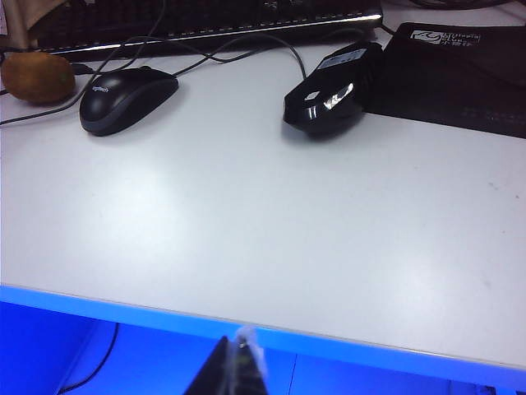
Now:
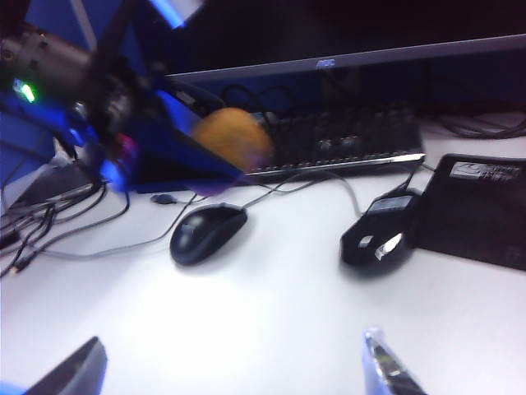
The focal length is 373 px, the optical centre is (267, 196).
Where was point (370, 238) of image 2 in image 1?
[317, 93]
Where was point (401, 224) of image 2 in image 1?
[353, 73]
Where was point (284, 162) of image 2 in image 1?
[222, 25]
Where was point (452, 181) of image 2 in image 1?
[409, 48]
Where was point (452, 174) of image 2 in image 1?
[412, 37]
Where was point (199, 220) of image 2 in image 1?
[115, 81]
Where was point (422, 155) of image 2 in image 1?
[379, 16]
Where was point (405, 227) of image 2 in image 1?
[357, 78]
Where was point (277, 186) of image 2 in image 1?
[214, 53]
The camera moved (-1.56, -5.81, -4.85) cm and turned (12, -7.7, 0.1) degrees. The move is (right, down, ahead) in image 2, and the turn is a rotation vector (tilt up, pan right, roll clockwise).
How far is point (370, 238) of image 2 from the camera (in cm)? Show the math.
Match in image 1: (317, 93)
Lens distortion: small
Corrected for the turn = (317, 93) rotated by (-12, 7.7, -0.1) degrees = (367, 172)
Shift in y = 172 − 238 = -66 px
Pixels from centre = 172 − 196 = -24 px
Depth = (focal length × move down − pixels from centre × move ahead) / shift = (373 × (-5.81) − (-24) × (-4.85)) / (-66) = (-2167.13 − 116.4) / (-66) = -2283.53 / (-66) = 34.6 cm
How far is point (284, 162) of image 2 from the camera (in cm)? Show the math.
Match in image 1: (222, 25)
Lens distortion: small
Corrected for the turn = (222, 25) rotated by (-12, 7.7, -0.1) degrees = (274, 113)
Shift in y = 113 − 162 = -49 px
Pixels from centre = 113 − 196 = -83 px
Depth = (focal length × move down − pixels from centre × move ahead) / shift = (373 × (-5.81) − (-83) × (-4.85)) / (-49) = (-2167.13 − 402.55) / (-49) = -2569.68 / (-49) = 52.4 cm
